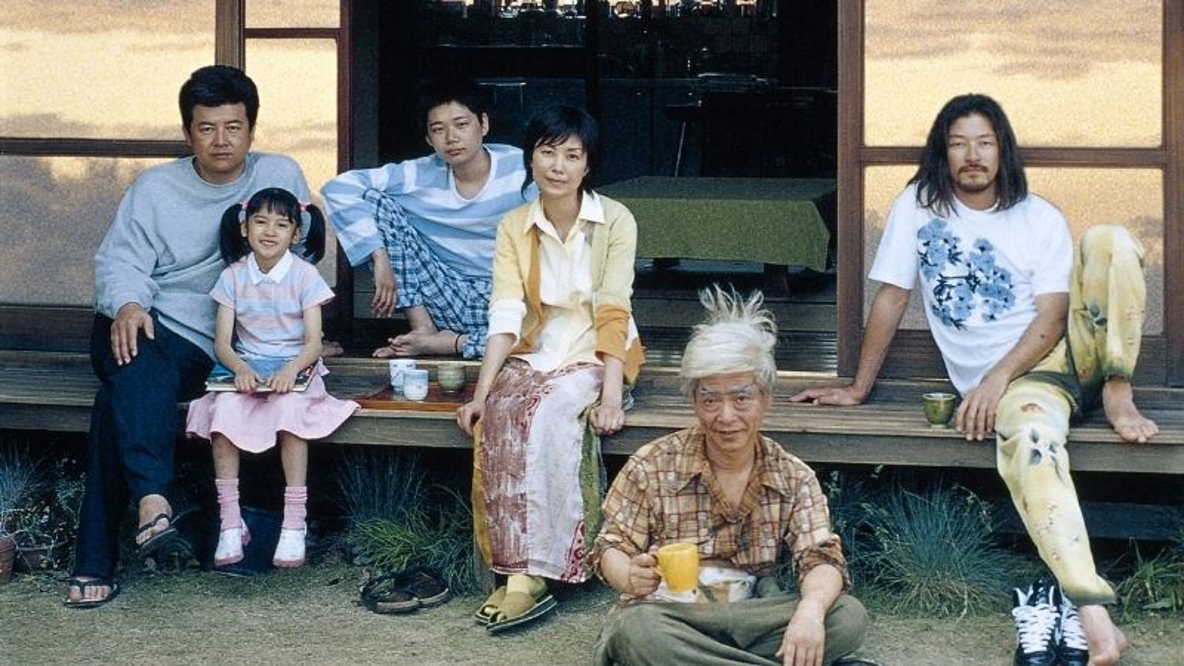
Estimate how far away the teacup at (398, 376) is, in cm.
520.7
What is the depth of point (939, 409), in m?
4.727
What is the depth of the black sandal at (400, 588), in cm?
485.5
